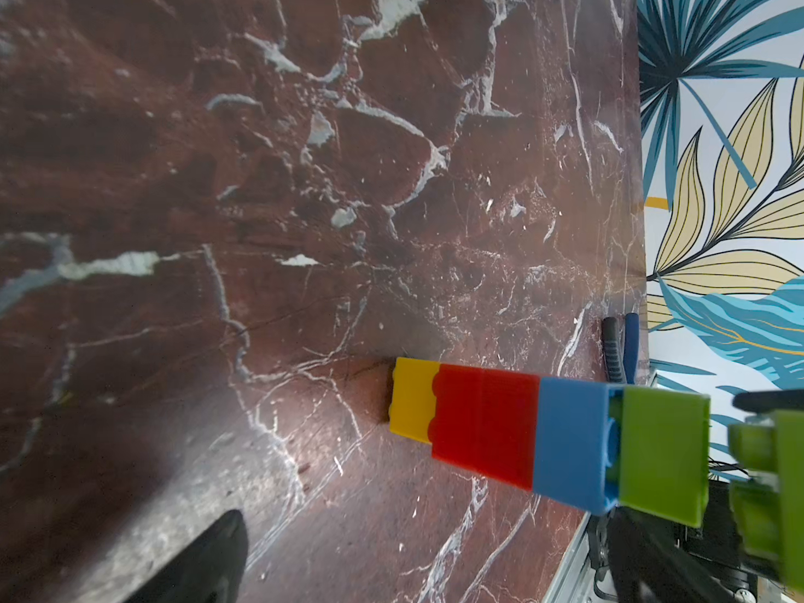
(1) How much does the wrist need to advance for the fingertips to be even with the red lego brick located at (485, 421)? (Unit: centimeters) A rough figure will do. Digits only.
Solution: 3
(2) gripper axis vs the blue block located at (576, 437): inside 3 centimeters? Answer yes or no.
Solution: no
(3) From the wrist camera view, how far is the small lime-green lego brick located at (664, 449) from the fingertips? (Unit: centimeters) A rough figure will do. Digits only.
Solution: 7
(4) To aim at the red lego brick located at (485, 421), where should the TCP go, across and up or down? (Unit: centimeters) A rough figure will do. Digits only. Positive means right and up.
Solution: +2, +1
